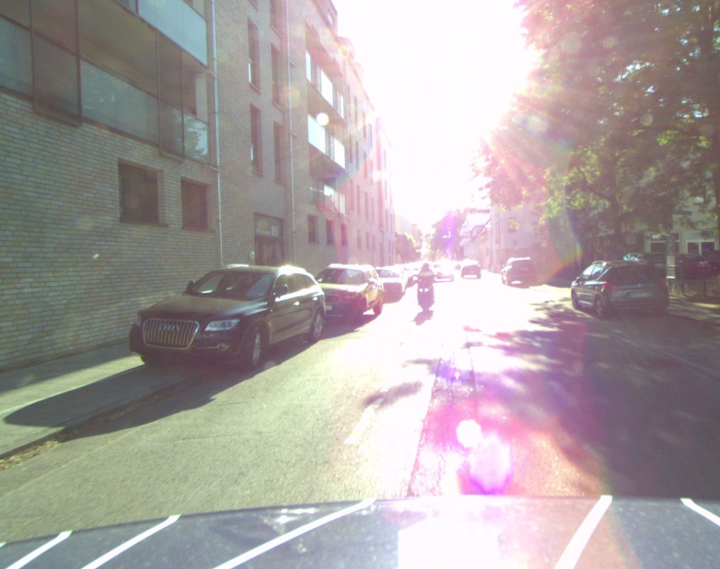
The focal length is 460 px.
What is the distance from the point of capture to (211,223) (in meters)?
13.6

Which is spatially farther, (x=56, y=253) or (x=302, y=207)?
(x=302, y=207)

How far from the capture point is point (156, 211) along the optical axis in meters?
11.7

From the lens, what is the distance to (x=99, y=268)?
389 inches

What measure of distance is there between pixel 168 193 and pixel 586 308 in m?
11.9

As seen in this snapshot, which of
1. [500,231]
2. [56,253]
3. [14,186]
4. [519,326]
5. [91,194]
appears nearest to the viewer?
[14,186]

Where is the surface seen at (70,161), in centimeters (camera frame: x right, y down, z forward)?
(-493, -221, 930)

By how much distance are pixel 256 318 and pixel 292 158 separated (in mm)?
12641

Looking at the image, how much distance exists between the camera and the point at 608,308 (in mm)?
10569

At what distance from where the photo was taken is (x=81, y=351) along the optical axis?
31.2ft

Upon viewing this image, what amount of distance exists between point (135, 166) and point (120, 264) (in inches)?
83.9

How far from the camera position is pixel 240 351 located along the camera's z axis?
25.2ft

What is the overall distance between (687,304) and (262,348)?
11.3 m

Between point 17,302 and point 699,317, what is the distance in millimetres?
12849

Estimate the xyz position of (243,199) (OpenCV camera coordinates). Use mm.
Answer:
(-3372, -2668, 15259)

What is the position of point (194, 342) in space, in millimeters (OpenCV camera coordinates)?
(-2475, 891, 8032)

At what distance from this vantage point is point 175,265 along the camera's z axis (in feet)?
39.6

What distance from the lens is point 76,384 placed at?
7921 mm

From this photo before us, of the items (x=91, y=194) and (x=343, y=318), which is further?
(x=343, y=318)

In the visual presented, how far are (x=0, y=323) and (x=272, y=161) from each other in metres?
11.0

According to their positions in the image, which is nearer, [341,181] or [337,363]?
[337,363]

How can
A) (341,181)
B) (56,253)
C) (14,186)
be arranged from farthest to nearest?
1. (341,181)
2. (56,253)
3. (14,186)

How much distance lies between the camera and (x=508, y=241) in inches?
1779
